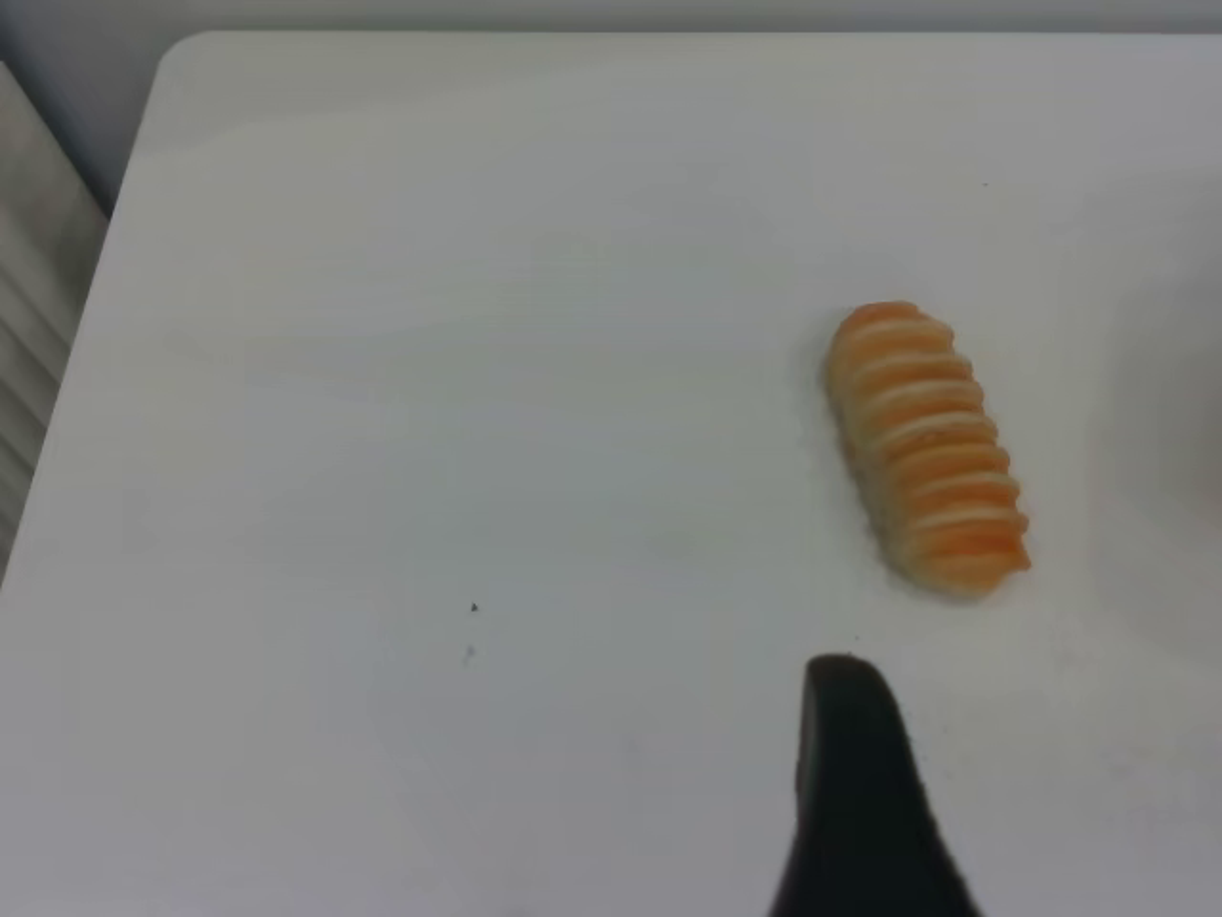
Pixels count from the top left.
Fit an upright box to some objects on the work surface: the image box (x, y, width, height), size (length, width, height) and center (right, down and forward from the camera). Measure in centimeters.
- orange bread roll: [825, 302, 204, 294]; [14.0, 5.9, 4.0]; [13.8, -0.3, 52.5] cm

